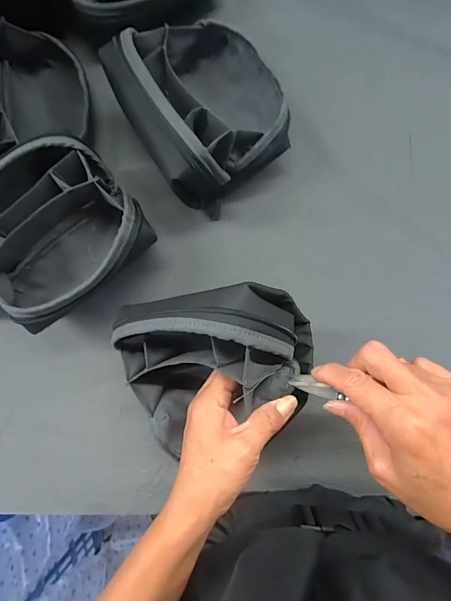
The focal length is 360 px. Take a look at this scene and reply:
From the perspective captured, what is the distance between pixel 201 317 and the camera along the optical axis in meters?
0.24

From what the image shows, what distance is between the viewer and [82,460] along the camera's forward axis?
16.14 inches

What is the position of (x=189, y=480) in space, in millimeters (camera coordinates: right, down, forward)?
(-24, 119, 235)

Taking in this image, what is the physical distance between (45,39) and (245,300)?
399mm

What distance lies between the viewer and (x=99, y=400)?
41.4 cm

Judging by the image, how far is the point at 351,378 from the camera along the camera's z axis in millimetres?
219

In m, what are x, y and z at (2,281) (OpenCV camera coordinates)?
(-0.219, -0.019, 0.349)

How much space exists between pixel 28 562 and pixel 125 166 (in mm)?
921

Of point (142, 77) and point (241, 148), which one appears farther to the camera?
point (241, 148)

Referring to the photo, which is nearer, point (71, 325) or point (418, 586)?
point (418, 586)

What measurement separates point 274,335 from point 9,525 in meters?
0.91

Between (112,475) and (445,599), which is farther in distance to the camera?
(112,475)

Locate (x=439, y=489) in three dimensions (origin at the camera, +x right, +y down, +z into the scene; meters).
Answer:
(0.113, 0.100, 0.188)

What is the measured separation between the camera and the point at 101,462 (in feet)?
1.34

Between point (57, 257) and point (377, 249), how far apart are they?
37.2 cm

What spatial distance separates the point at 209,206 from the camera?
40.5 cm

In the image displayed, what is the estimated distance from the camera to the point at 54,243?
374 mm

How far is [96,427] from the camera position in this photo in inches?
16.22

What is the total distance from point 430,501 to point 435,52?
0.46m

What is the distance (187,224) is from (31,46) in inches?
10.62

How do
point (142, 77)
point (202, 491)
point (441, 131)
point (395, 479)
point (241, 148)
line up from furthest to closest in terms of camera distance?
point (441, 131) → point (241, 148) → point (142, 77) → point (202, 491) → point (395, 479)

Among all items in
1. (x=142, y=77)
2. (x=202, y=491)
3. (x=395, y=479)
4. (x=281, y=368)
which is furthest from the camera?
(x=142, y=77)

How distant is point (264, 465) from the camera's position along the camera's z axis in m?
0.39
